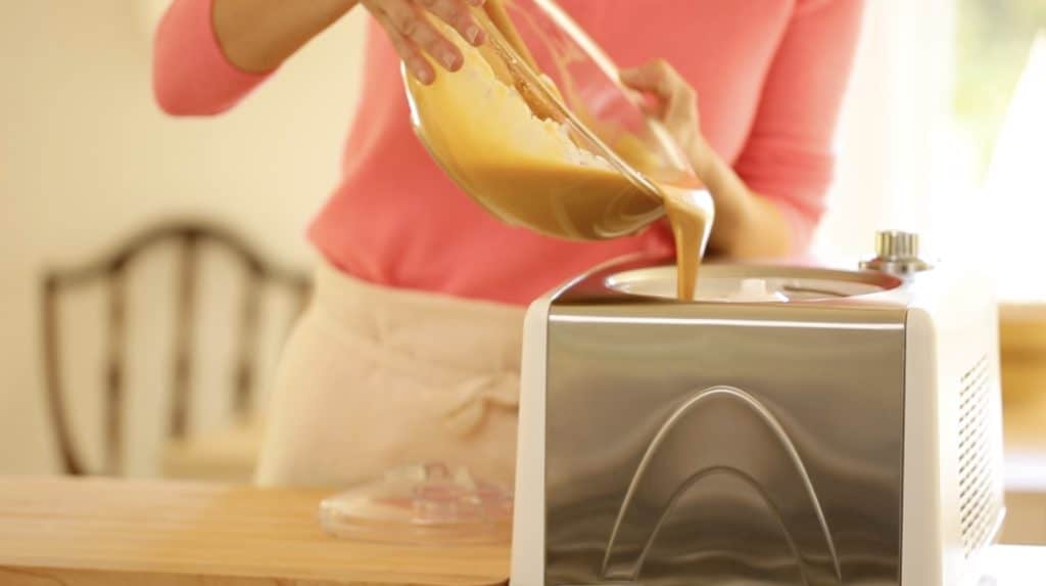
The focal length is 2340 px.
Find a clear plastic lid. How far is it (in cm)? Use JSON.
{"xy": [422, 508], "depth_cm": 181.6}
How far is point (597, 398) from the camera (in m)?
1.667
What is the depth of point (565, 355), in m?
1.672
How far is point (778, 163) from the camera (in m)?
2.304
